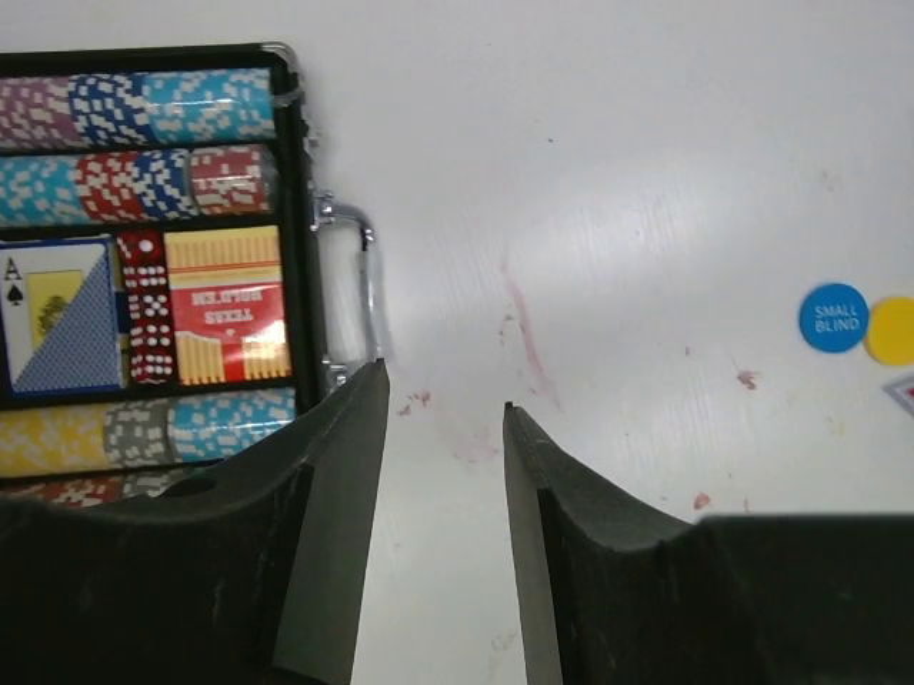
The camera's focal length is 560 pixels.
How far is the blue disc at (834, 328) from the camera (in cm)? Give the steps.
Actual span ≈ 5.0 cm
Opposite edges: (834, 283), (834, 353)
Span in pixels = 353 − 283 = 70 px
Depth = focal length × actual span ÷ span in pixels = 560 × 5.0 ÷ 70 = 40.0 cm
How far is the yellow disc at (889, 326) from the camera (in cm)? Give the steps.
Actual span ≈ 4.7 cm
Opposite edges: (889, 298), (889, 364)
Span in pixels = 364 − 298 = 66 px
Depth = focal length × actual span ÷ span in pixels = 560 × 4.7 ÷ 66 = 39.9 cm
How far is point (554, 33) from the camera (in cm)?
37.2
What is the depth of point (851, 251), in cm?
39.5
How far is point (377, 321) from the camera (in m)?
0.366
